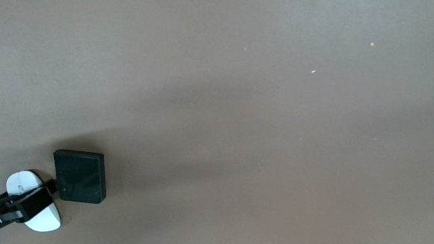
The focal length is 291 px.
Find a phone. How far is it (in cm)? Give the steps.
Pixel: (80, 175)
Endpoints: (56, 176), (104, 176)
Size in the image = 104 − 56 = 48 px
Physical size ≈ 7.6 cm
Distance = focal length × physical size ÷ size in the image = 291 × 7.6 ÷ 48 = 46.1 cm
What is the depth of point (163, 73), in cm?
40.9
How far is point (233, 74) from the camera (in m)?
0.406
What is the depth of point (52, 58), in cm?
40.9
